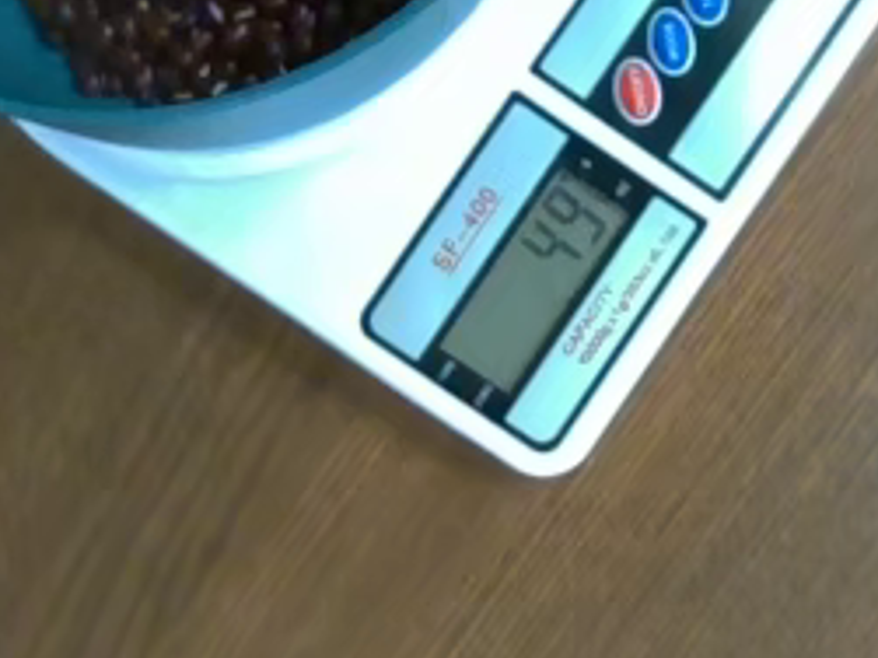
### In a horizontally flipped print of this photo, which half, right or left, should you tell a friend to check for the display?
Left.

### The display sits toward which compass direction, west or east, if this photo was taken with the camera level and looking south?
West.

